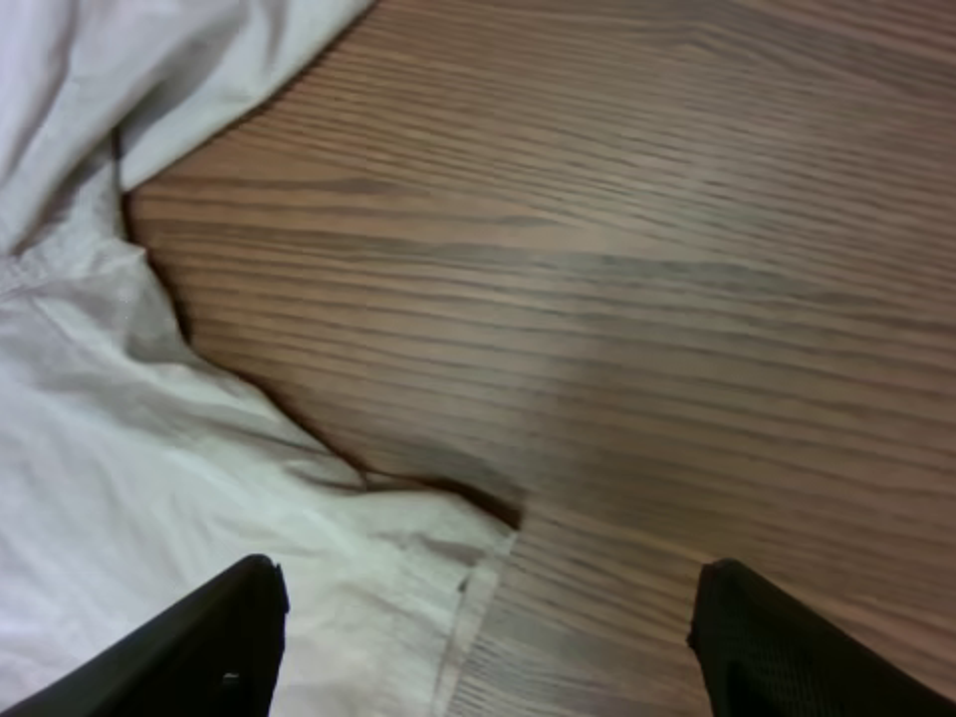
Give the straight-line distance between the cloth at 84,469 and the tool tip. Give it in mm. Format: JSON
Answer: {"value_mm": 308}
